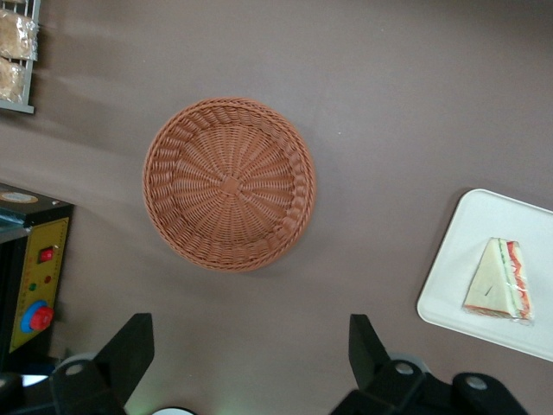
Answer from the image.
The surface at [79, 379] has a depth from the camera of ten centimetres.
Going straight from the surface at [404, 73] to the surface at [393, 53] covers four centimetres.
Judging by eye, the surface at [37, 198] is sixty centimetres from the camera.
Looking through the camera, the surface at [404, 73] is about fifty-seven centimetres away.
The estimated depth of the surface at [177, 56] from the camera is fifty-eight centimetres.
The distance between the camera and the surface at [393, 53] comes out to fifty-six centimetres.
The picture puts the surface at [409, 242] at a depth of sixty-two centimetres.
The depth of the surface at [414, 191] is sixty centimetres.
